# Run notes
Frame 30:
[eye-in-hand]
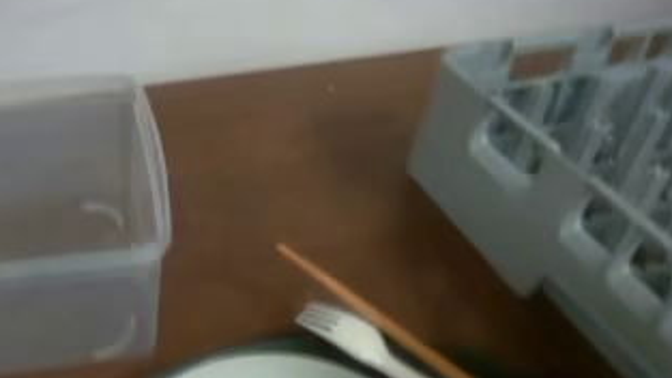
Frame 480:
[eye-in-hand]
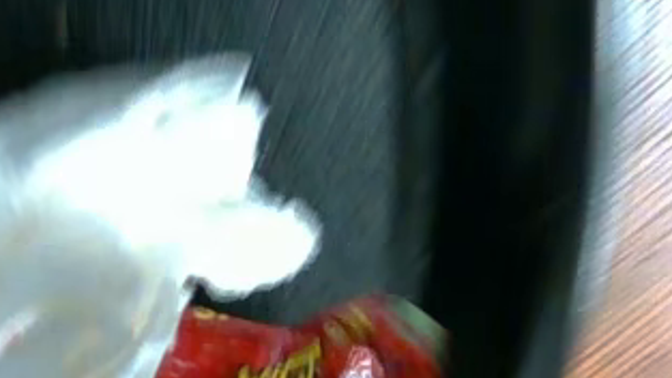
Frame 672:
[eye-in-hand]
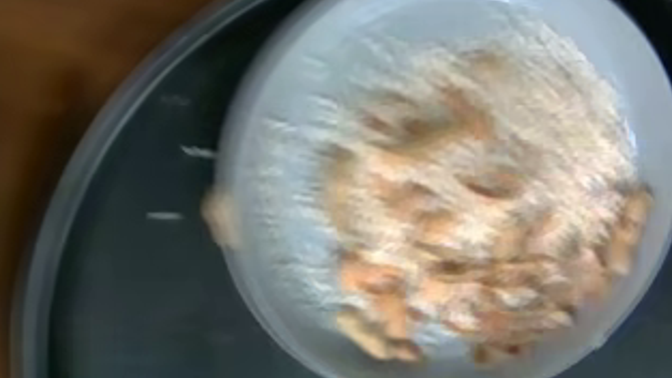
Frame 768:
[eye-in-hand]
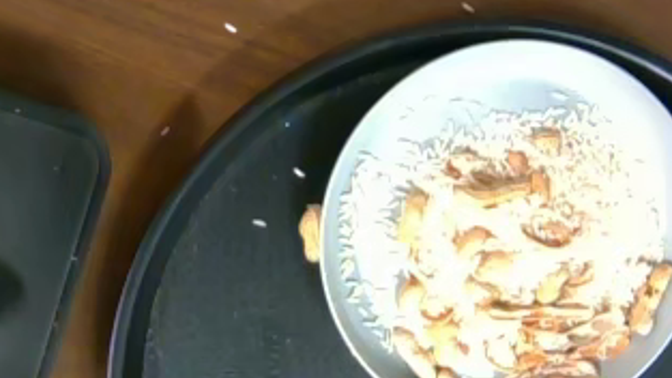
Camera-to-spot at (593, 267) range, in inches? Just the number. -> 14.4
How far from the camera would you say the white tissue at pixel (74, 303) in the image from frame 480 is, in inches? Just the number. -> 3.4
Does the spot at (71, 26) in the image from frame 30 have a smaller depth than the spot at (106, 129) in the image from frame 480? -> Nope
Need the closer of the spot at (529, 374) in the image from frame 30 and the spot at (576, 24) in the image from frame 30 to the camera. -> spot at (529, 374) in the image from frame 30
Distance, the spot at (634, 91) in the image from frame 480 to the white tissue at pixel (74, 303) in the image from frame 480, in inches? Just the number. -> 4.0
